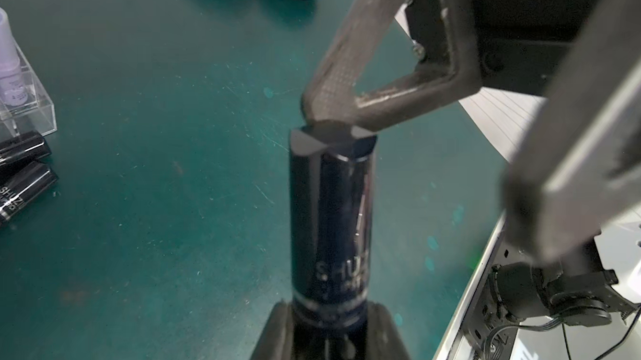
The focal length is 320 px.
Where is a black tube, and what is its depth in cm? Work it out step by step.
Position in the image: (318, 206)
Opposite edges: (291, 275), (367, 279)
Apparent size = sqrt((367 - 291)^2 + (279 - 275)^2) = 76 px
Actual size ≈ 1.8 cm
Depth = focal length * actual size / apparent size = 320 * 1.8 / 76 = 7.6 cm
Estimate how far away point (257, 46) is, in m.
0.42
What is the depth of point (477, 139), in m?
0.61
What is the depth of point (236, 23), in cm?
41.6
